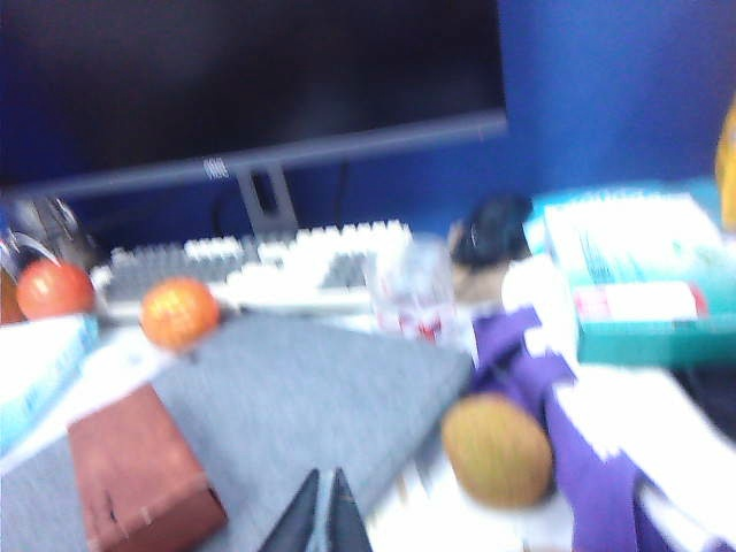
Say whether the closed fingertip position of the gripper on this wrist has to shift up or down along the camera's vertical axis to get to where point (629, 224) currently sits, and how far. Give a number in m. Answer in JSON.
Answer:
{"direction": "up", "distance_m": 0.073}

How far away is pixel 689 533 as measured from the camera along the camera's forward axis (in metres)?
0.222

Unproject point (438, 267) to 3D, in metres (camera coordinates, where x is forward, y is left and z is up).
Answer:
(0.451, -0.055, 0.006)

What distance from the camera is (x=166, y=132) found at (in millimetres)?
563

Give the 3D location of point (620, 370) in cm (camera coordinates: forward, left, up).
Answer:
(31.9, -14.9, -5.9)

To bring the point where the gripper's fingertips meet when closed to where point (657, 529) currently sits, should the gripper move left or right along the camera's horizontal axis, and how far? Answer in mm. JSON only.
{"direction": "right", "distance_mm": 133}

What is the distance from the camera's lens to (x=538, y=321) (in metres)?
0.365

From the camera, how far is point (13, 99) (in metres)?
0.580

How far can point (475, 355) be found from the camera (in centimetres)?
43.5

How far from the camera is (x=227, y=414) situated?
386 millimetres

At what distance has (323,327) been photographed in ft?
1.557

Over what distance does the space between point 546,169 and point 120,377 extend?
20.53 inches

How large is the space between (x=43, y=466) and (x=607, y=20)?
64.8cm

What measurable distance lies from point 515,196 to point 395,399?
300mm

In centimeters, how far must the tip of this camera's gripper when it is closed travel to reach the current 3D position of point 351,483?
22.3

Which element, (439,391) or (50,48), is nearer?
(439,391)

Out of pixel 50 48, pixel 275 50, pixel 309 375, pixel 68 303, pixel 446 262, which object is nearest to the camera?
pixel 309 375

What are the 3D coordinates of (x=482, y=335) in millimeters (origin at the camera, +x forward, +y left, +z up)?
(421, -87, -49)

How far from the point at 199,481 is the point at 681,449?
0.831ft

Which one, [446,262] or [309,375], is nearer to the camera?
[309,375]

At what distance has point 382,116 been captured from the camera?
510mm

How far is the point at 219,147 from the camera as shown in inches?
21.98

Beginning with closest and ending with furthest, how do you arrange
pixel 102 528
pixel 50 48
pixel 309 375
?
pixel 102 528
pixel 309 375
pixel 50 48

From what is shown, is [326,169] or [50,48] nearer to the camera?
[50,48]

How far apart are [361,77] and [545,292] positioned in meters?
0.267

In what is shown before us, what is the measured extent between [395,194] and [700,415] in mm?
448

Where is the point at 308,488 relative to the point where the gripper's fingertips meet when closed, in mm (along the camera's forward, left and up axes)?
(-8, 2, 1)
